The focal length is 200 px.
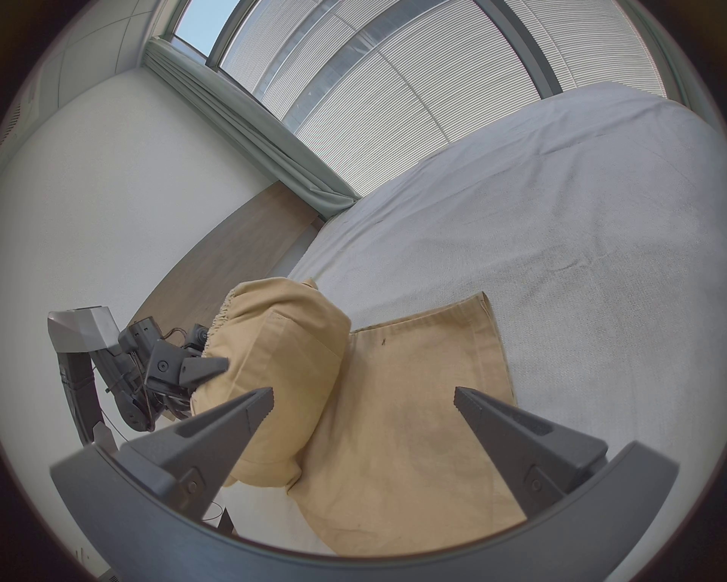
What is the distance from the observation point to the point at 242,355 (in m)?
0.139

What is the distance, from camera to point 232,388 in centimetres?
12.2

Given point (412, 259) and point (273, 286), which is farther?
point (412, 259)

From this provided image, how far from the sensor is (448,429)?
0.138 metres

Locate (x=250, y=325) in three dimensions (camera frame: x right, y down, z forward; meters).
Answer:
(-0.100, 0.029, 0.159)

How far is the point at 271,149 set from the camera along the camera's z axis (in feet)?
3.274

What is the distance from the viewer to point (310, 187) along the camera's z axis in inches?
45.32

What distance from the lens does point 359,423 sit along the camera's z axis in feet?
0.660

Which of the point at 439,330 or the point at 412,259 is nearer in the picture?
the point at 439,330

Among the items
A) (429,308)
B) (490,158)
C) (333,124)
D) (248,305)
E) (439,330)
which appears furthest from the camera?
(333,124)

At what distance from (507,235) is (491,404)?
0.242 metres

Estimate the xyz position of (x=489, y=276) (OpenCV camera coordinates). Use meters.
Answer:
(0.150, -0.019, 0.206)

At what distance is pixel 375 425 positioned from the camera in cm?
18.8

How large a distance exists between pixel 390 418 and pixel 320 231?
1227mm

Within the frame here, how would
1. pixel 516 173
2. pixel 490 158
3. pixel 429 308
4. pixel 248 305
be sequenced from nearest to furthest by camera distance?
pixel 248 305 < pixel 429 308 < pixel 516 173 < pixel 490 158

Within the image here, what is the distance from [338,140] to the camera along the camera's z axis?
3.316 feet

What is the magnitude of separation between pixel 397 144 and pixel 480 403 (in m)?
1.282

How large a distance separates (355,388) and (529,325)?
21.0cm

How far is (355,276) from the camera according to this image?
459 mm

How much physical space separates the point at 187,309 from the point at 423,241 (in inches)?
38.99

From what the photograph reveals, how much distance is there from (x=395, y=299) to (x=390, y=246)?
0.585ft

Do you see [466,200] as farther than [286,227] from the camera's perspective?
No

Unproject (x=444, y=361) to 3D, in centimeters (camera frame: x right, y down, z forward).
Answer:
(8.4, 7.0, 18.4)
